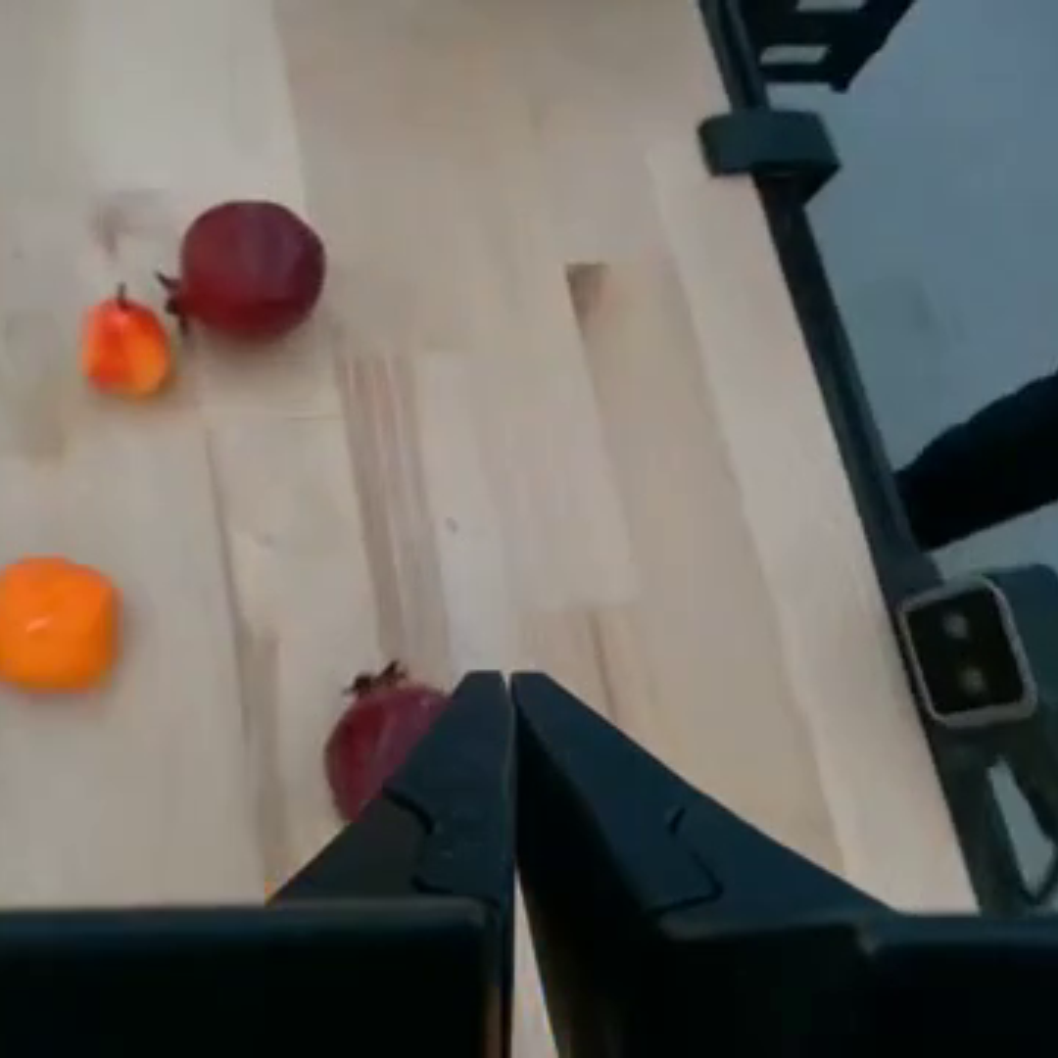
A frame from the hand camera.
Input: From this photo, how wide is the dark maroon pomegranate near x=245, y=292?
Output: 46 millimeters
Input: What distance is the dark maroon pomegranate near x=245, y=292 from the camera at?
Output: 303 millimeters
